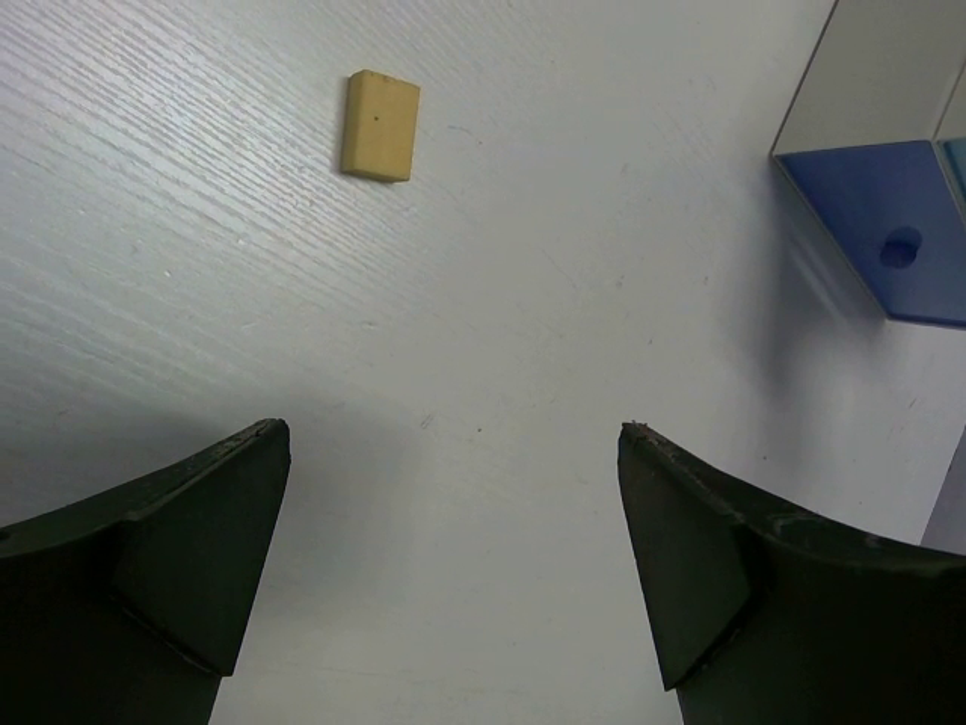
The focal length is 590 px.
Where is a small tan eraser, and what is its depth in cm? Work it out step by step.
Pixel: (379, 126)
Endpoints: (373, 179), (385, 74)
Span in pixels = √((385 − 373)² + (179 − 74)²) = 106 px
Actual span ≈ 3.4 cm
Depth = focal length × actual span ÷ span in pixels = 590 × 3.4 ÷ 106 = 18.9 cm
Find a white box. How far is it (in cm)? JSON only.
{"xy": [891, 68], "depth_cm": 31.1}
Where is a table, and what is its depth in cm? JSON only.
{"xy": [498, 302], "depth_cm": 25.6}
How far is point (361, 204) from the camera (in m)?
0.214
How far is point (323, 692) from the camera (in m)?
0.243
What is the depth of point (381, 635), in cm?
25.4
